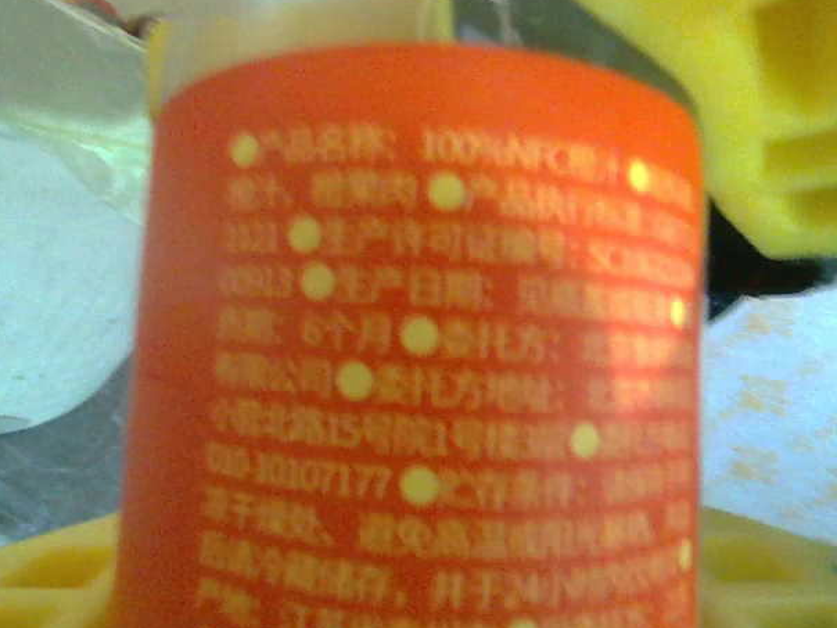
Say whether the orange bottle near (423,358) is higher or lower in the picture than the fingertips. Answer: higher
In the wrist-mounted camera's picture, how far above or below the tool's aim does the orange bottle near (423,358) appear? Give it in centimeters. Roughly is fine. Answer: 5 cm up
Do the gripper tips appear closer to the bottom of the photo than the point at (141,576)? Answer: no
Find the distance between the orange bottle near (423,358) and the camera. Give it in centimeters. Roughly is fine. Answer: 4 cm
